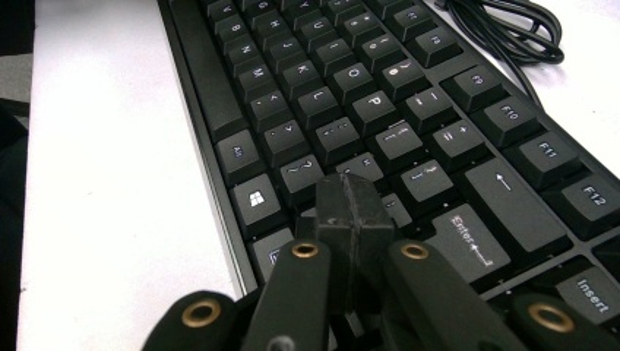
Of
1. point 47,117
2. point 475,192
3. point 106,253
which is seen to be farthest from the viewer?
point 47,117

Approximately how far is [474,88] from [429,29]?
0.140ft

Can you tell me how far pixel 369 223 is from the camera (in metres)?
0.069

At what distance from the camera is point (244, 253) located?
113 mm

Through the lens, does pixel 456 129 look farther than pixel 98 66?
No

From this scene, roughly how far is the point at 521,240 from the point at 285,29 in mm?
138

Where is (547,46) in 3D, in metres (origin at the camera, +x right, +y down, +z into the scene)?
(0.110, -0.060, 0.146)

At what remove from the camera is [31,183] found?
16.0cm

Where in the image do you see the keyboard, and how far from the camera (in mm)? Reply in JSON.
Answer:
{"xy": [329, 88], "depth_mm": 144}

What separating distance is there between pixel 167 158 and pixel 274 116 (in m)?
0.060

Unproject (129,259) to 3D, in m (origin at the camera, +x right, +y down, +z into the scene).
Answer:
(-0.075, 0.035, 0.132)

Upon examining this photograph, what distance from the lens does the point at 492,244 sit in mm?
98

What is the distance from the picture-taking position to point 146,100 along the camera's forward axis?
177mm

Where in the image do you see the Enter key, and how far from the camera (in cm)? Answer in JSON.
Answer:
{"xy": [468, 237], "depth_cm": 10.0}

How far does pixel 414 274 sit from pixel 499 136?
0.082 meters

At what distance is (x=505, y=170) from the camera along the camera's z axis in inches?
4.24

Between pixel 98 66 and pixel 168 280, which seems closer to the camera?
pixel 168 280

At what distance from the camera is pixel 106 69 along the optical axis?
19.5 centimetres

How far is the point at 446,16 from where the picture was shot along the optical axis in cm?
17.8
